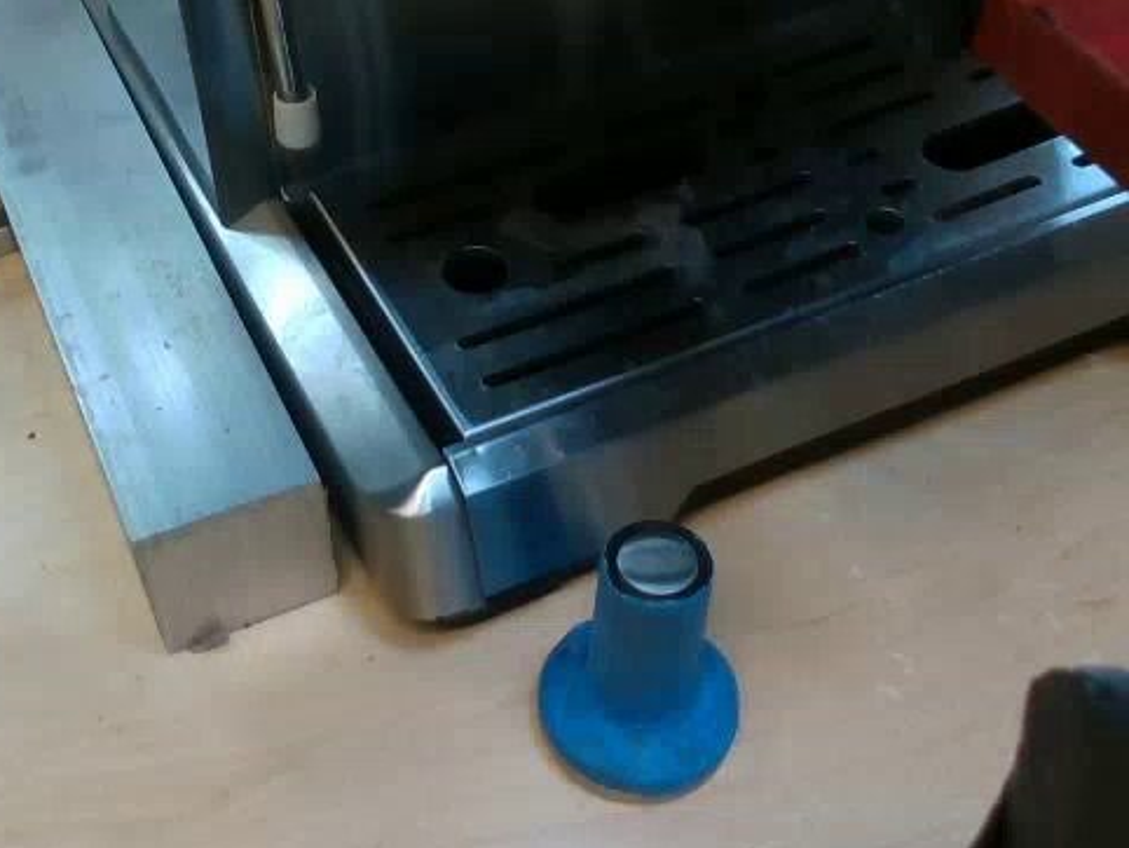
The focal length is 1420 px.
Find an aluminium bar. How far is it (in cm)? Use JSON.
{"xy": [134, 331], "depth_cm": 40.4}
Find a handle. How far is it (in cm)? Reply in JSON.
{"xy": [1064, 45], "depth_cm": 22.6}
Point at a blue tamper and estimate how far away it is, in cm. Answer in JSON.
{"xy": [642, 664], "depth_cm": 33.0}
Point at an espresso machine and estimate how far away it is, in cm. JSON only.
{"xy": [614, 167], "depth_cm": 42.6}
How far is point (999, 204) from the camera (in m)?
0.403
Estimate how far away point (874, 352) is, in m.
0.383
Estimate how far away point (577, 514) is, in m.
0.375
